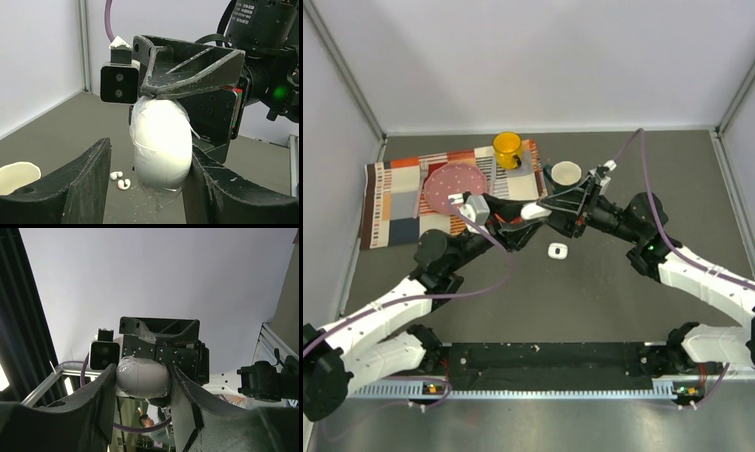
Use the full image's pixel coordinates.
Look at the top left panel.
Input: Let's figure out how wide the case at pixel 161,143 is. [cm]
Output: 2.6 centimetres
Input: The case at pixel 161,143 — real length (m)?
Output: 0.046 metres
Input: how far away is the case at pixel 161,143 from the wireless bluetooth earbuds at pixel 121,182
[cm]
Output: 46.8 centimetres
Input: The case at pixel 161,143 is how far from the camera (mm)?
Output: 103 millimetres
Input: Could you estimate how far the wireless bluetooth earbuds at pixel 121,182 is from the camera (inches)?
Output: 21.5 inches
